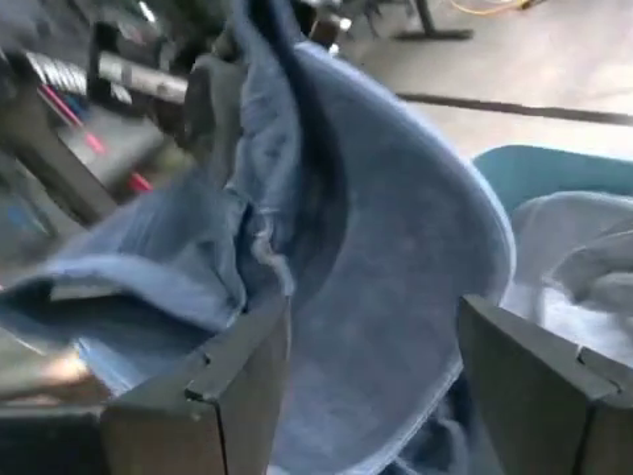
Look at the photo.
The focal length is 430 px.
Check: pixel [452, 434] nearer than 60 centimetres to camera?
yes
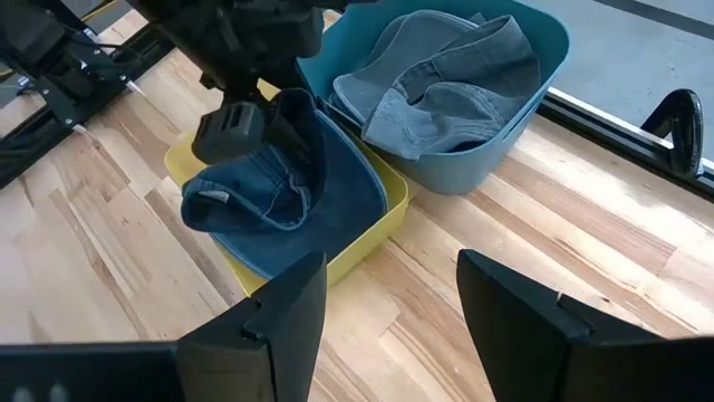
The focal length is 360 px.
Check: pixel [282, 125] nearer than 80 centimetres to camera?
yes
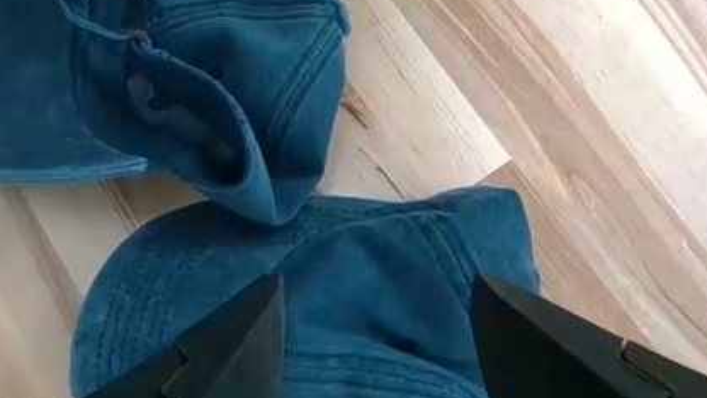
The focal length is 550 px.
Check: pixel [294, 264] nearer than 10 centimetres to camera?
no
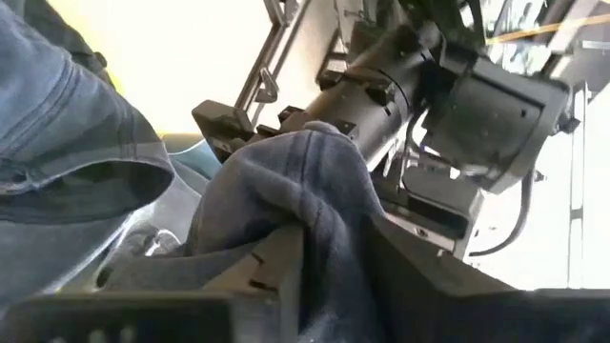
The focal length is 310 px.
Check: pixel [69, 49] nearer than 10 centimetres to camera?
no
